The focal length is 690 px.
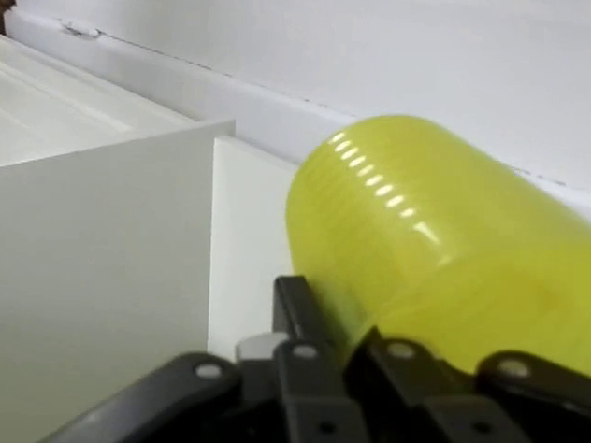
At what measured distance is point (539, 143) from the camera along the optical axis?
53.8cm

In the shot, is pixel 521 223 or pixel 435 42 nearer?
pixel 521 223

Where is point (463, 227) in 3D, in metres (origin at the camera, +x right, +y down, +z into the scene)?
(0.034, 0.001, 0.150)

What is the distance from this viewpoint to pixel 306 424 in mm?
98

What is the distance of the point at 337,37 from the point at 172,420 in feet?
1.941

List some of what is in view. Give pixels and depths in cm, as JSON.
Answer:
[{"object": "cup", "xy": [465, 233], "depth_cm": 14.9}]

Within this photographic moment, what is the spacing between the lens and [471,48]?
1.832 feet

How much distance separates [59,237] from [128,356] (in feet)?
0.445

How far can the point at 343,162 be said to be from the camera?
185 millimetres

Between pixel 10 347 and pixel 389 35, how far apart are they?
0.405 m

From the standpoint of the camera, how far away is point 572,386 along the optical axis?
122 mm

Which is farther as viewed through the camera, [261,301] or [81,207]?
[261,301]

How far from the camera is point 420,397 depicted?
0.372 ft

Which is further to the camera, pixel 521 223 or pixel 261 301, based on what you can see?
pixel 261 301

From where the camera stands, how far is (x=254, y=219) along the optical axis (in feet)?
1.770

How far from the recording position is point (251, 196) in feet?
1.759

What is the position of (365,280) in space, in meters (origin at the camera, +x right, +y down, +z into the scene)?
(0.015, 0.013, 0.153)

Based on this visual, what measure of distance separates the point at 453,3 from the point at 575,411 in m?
0.494
